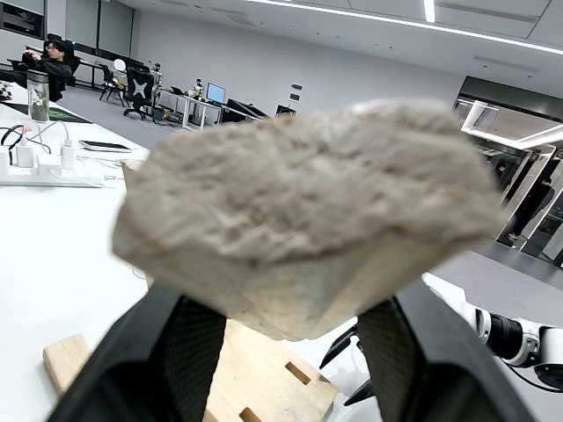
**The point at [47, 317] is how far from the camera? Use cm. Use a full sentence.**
The z-distance from the camera to the point at [47, 317] is 32.9 centimetres.

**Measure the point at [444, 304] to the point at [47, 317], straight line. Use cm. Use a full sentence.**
The estimated distance from the point at [47, 317] to the point at [444, 304] is 43.9 centimetres.

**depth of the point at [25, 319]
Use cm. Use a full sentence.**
From the lens, the point at [25, 319] is about 31.9 centimetres away.

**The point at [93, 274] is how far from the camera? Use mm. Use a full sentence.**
The distance from the camera to the point at [93, 274] is 418 millimetres.

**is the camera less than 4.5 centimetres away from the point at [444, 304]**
no

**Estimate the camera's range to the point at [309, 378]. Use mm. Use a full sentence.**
The point at [309, 378] appears at a camera distance of 330 millimetres.

